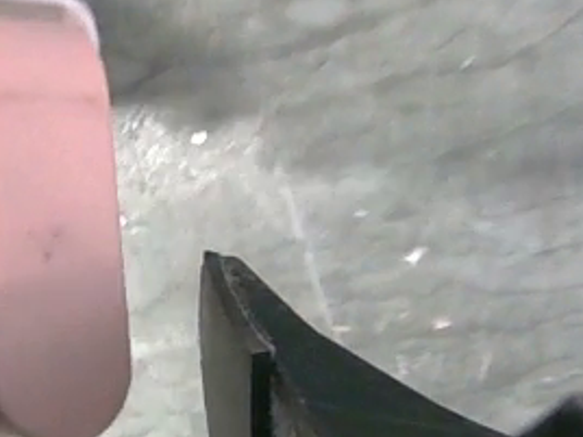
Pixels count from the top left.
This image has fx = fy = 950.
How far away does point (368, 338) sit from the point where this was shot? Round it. 0.19 m from the camera.
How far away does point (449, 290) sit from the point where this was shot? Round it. 0.18 m from the camera.
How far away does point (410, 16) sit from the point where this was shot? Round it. 0.16 m from the camera.
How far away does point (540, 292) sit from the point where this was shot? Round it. 0.18 m from the camera.
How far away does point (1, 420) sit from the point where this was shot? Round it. 0.13 m from the camera.
